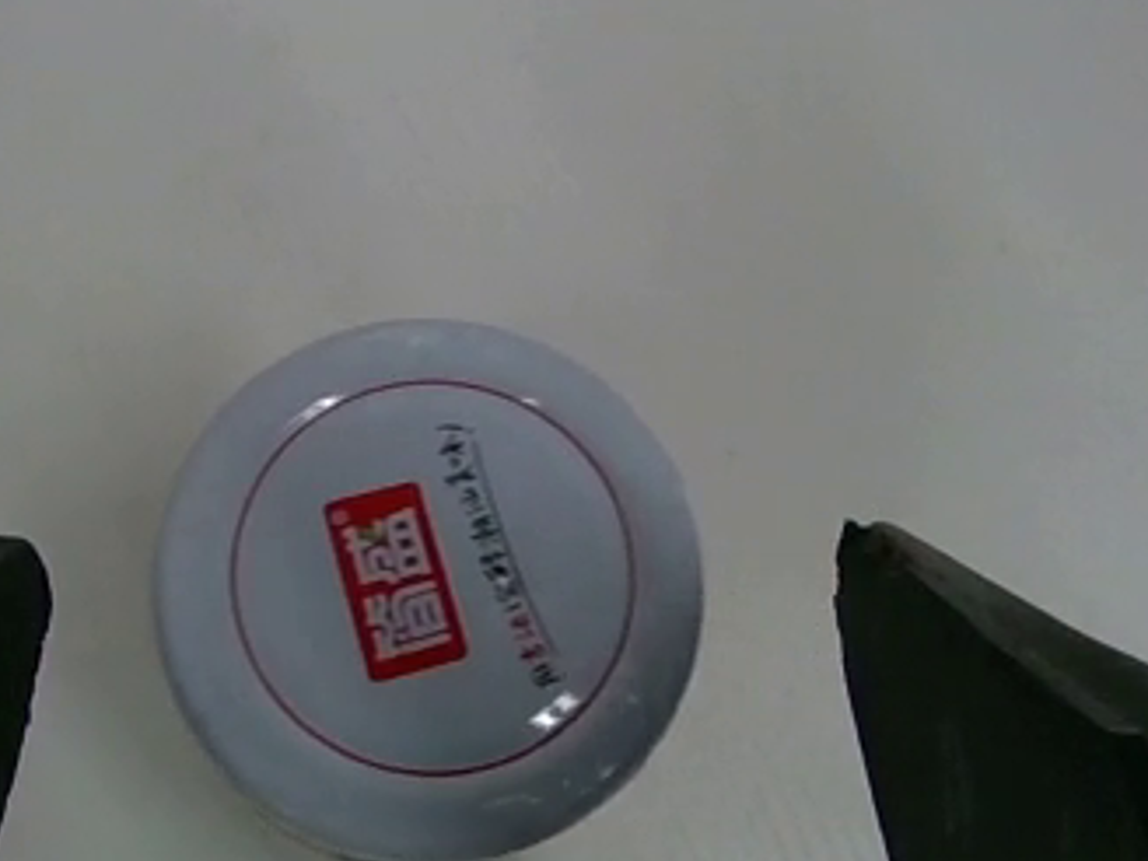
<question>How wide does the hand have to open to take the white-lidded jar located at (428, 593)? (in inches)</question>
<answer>The real-world width of the white-lidded jar located at (428, 593) is close to 2.3 inches.</answer>
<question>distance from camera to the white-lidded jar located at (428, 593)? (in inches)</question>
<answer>From the lens, the white-lidded jar located at (428, 593) is about 5.8 inches away.</answer>
